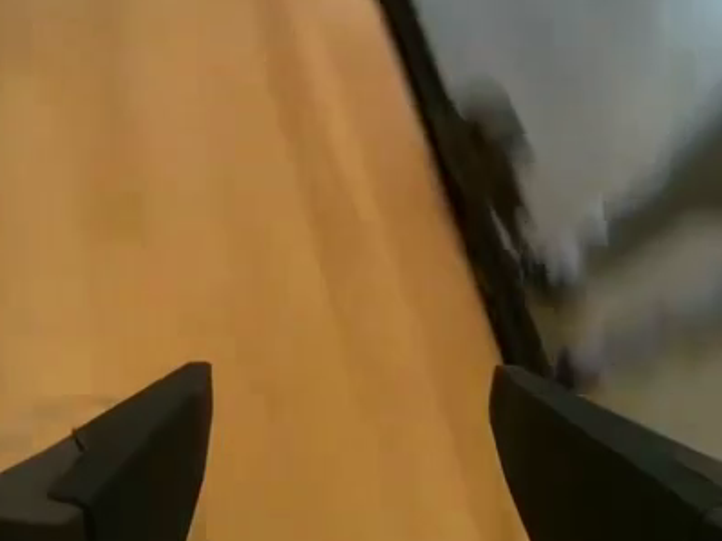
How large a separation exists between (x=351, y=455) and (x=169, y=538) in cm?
27.9

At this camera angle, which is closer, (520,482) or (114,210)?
(520,482)

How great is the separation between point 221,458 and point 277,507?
0.138ft

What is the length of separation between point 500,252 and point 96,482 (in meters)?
0.408

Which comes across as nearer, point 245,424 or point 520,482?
point 520,482

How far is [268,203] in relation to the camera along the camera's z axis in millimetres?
406

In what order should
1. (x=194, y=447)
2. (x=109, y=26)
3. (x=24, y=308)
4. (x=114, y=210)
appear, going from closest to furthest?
(x=194, y=447) < (x=24, y=308) < (x=114, y=210) < (x=109, y=26)

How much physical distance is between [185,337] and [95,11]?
26.0 centimetres

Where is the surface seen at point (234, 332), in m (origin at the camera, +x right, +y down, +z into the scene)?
(-0.080, 0.039, 0.361)

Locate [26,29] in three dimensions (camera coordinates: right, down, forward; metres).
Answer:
(-0.239, -0.172, 0.397)

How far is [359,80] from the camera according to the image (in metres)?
0.471

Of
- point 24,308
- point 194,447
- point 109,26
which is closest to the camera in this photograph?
point 194,447

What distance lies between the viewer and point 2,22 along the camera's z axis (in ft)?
1.293

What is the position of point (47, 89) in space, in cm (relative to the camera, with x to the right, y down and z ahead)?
(-21.6, -12.5, 38.5)

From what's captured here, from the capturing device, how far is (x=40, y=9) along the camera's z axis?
0.407 m

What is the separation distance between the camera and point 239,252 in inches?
15.15

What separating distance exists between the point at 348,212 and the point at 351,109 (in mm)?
90

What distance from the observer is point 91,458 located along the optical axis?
0.213 feet

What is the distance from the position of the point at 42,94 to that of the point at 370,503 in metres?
0.344

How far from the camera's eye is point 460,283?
42.7 cm

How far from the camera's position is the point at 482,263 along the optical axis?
0.437 metres

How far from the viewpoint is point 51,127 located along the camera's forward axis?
37.5 centimetres

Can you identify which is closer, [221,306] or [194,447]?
[194,447]
